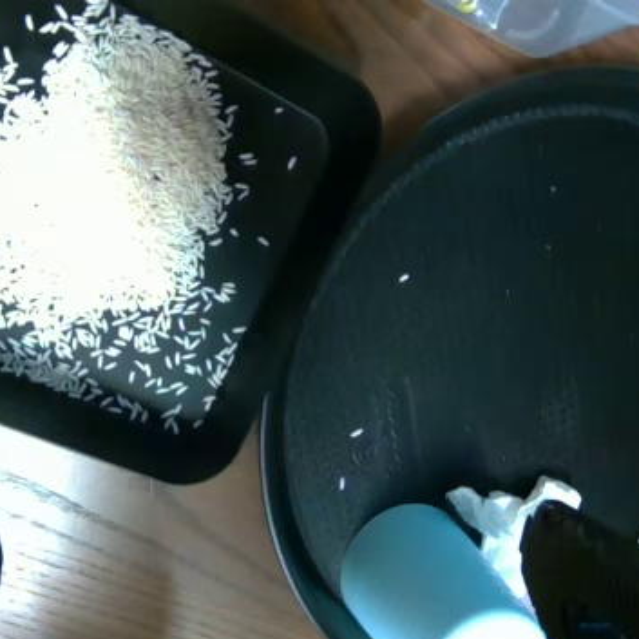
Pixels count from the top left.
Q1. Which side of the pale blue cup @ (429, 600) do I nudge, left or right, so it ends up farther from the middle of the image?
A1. left

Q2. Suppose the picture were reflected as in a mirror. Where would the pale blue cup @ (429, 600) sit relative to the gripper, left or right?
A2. left

